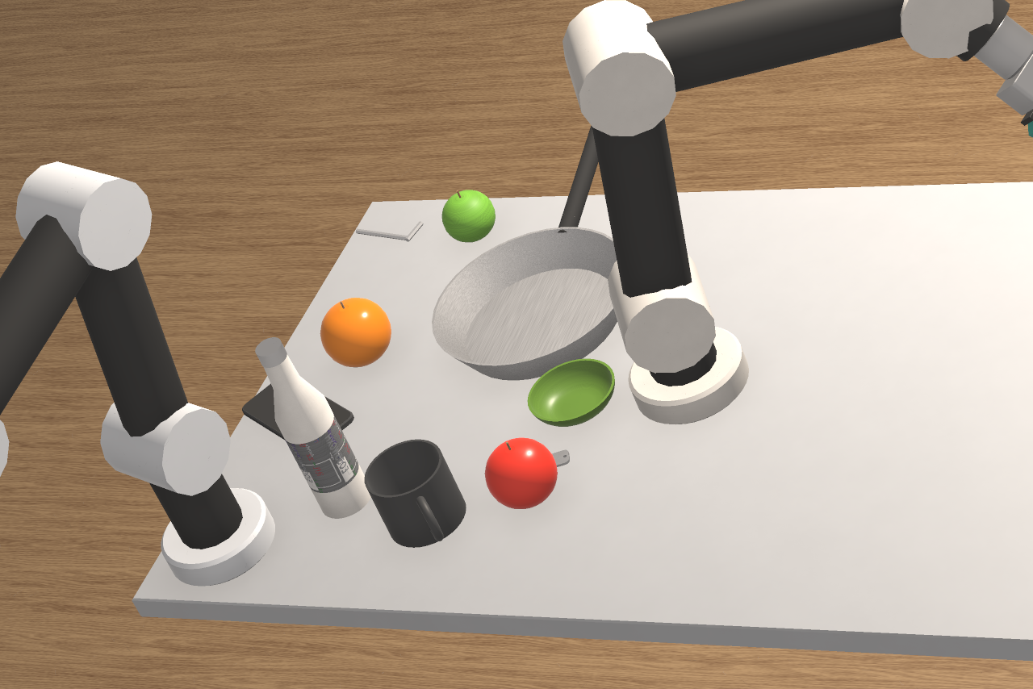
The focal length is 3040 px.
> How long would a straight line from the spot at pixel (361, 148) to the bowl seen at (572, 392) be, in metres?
Roughly 1.91 m
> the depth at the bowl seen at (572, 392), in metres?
Roughly 3.39 m
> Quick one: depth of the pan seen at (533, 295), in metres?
Roughly 3.56 m
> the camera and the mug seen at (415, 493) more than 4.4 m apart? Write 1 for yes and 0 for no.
0
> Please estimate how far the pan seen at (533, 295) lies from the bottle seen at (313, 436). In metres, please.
Roughly 0.39 m
